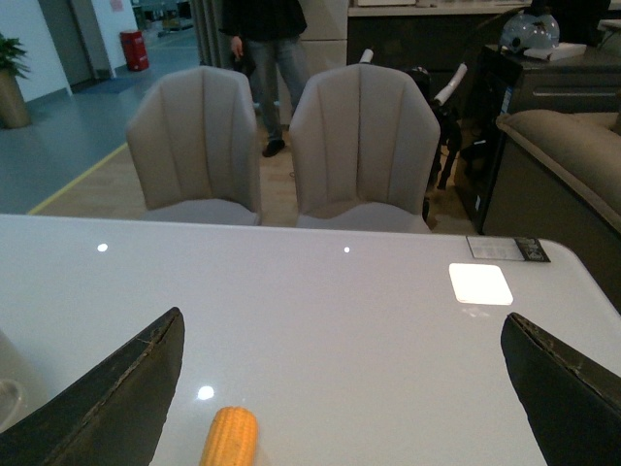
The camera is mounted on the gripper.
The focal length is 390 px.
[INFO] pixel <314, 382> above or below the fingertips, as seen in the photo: below
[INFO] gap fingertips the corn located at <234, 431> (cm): 33
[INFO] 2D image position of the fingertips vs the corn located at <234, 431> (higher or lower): higher
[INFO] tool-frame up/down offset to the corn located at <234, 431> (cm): down 28
